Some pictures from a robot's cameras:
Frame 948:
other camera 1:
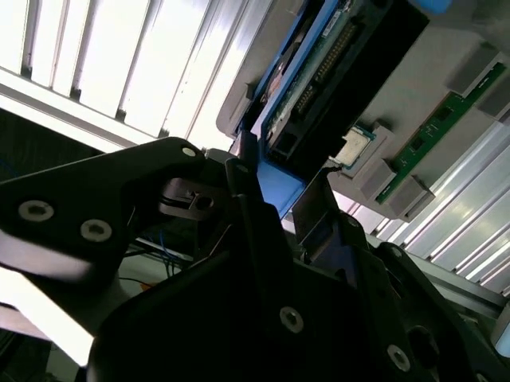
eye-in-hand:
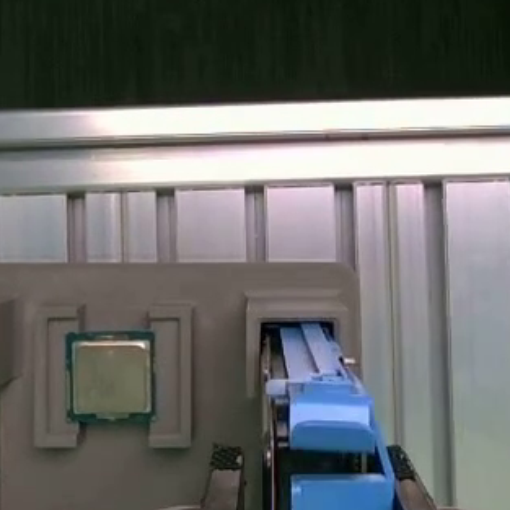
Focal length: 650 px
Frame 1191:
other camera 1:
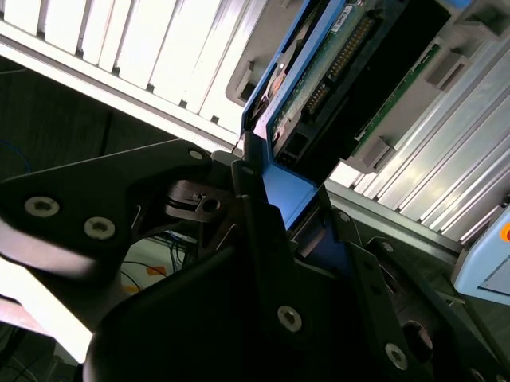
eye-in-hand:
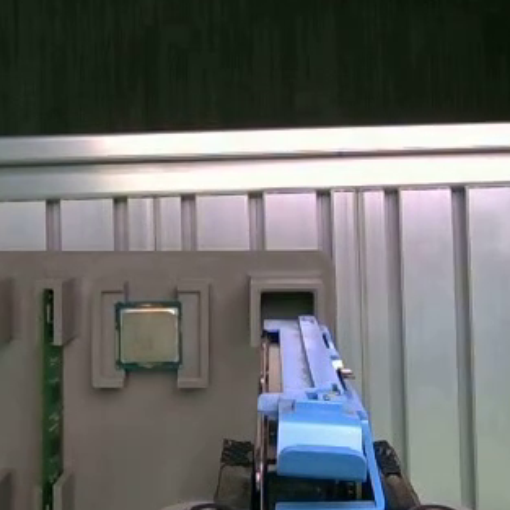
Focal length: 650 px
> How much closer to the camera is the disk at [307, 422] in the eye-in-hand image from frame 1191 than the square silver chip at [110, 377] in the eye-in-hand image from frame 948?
12.6 cm.
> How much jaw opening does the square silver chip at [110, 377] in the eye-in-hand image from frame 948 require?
3.5 cm.
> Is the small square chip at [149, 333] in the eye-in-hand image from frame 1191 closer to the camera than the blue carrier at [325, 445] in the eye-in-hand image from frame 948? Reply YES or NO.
NO.
